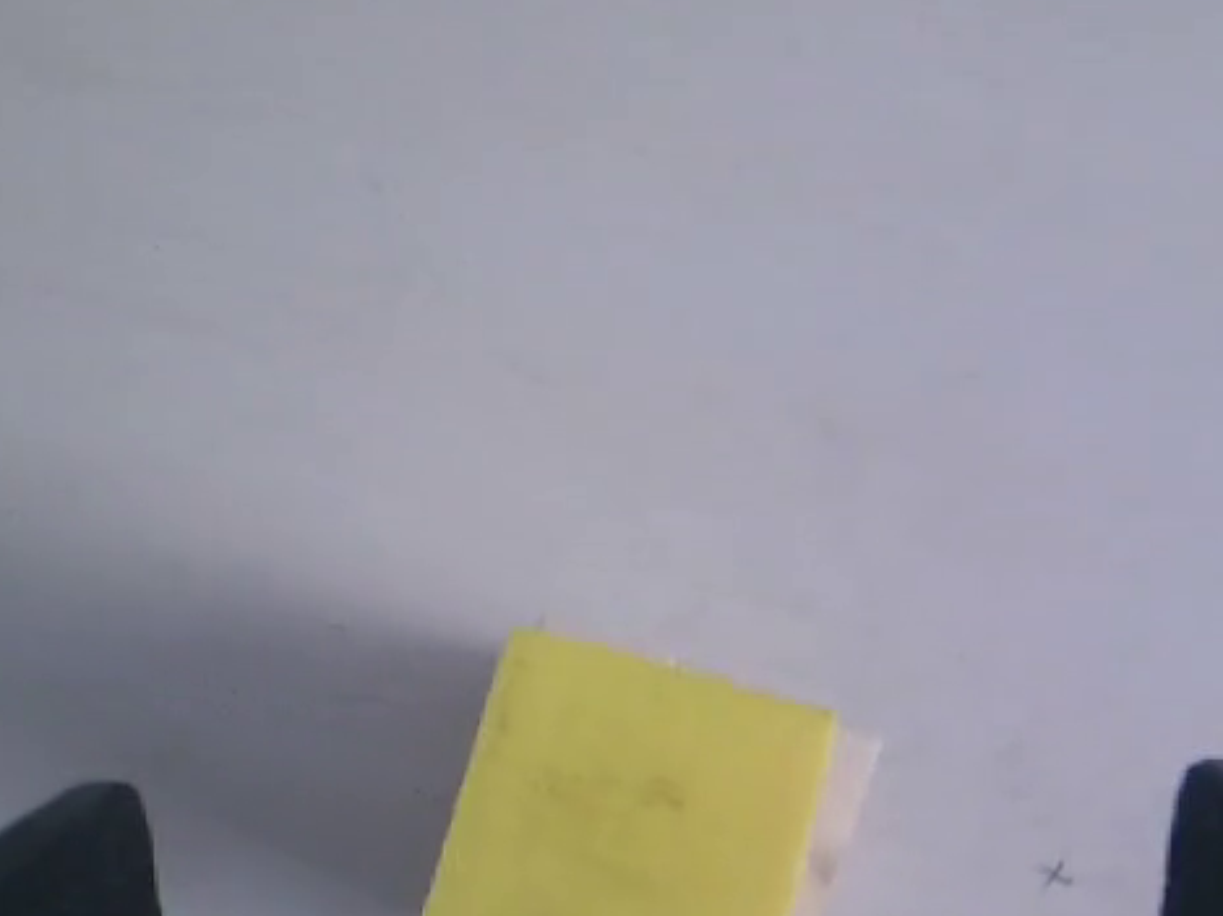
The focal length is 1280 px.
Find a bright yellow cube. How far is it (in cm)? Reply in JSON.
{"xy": [616, 883], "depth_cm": 21.8}
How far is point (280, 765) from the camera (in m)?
0.365
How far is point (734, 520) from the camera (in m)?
0.373
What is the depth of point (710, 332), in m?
0.386
